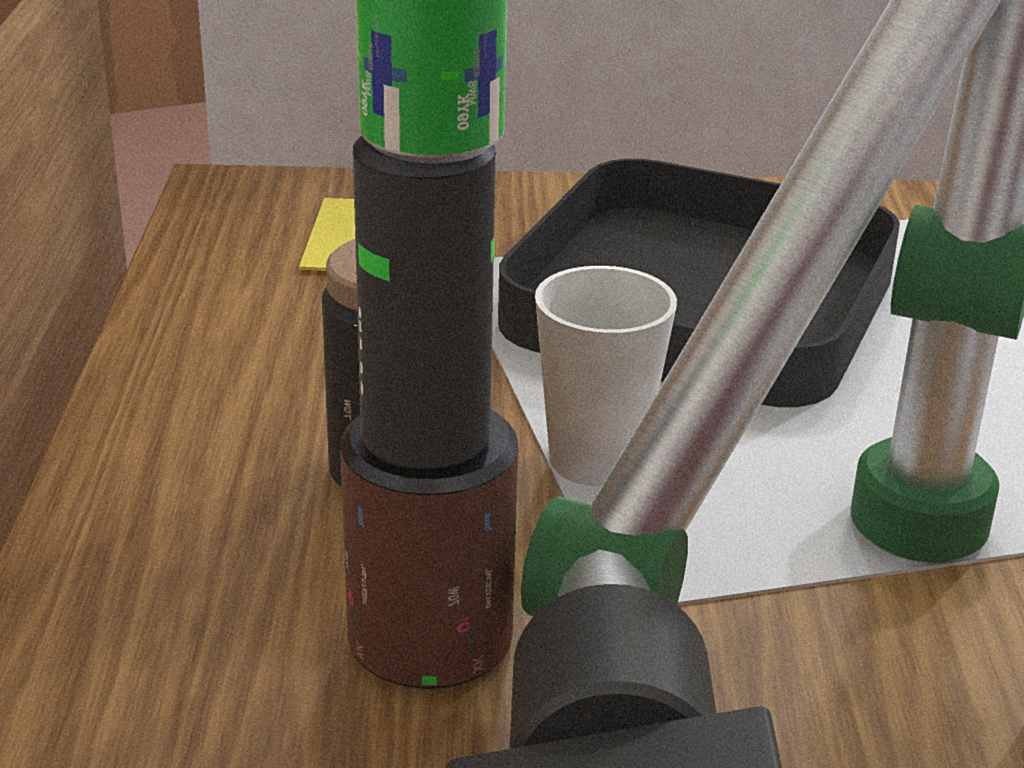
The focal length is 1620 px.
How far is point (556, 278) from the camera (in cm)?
82.3
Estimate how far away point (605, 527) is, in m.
0.669
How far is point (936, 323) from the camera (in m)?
0.735
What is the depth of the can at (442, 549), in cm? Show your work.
True size ≈ 7.2 cm
Edges: (344, 553), (514, 547)
Size in pixels = sqrt((514 - 344)^2 + (553 - 547)^2) = 170 px
Distance from the camera = focal length * true size / size in pixels = 1620 * 7.2 / 170 = 68.6 cm
